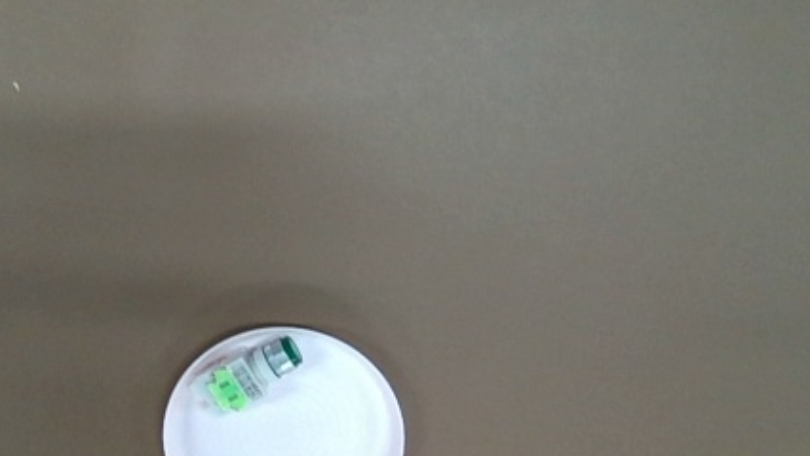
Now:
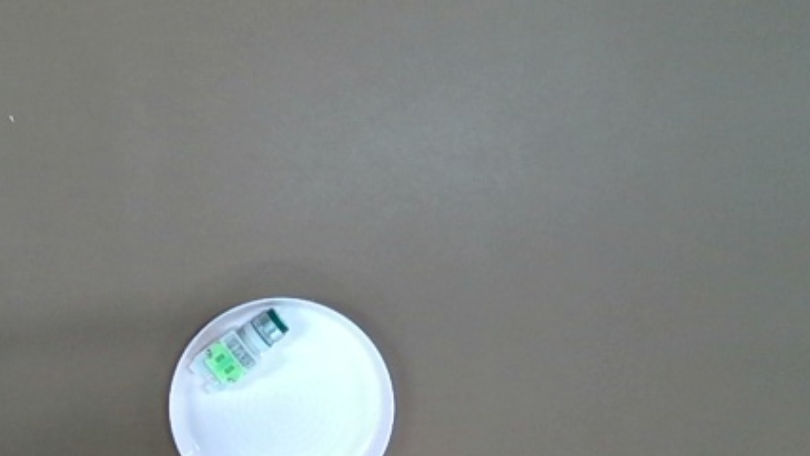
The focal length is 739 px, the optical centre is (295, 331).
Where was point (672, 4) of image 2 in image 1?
[796, 53]
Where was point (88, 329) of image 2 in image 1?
[83, 329]
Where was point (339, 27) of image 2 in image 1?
[407, 29]
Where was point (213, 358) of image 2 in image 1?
[217, 384]
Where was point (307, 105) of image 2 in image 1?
[357, 115]
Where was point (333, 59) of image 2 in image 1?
[395, 66]
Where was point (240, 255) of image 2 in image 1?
[259, 272]
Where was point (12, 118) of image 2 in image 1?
[16, 85]
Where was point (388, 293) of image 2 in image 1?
[416, 333]
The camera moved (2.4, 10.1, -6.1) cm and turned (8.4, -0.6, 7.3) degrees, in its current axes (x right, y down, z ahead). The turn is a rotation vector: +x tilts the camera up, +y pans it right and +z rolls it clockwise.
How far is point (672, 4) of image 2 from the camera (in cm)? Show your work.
Same point in image 1: (796, 53)
Lens distortion: small
Without the rotation = (796, 53) rotated by (-8.4, 0.6, -7.3) degrees = (752, 111)
Parallax in y = 111 - 4 = 107 px
Pixels from centre = 111 - 331 = -220 px
Depth = (focal length * move down - pixels from centre * move ahead) / parallax = (739 * 10.1 - (-220) * (-6.1)) / 107 = (7463.9 - 1342) / 107 = 6121.9 / 107 = 57.2 cm
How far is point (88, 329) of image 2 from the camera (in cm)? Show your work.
Same point in image 1: (83, 329)
Lens distortion: small
Without the rotation = (83, 329) rotated by (-8.4, 0.6, -7.3) degrees = (97, 465)
Parallax in y = 465 - 329 = 136 px
Pixels from centre = 465 - 331 = 134 px
Depth = (focal length * move down - pixels from centre * move ahead) / parallax = (739 * 10.1 - 134 * (-6.1)) / 136 = (7463.9 - (-817.4)) / 136 = 8281.3 / 136 = 60.9 cm
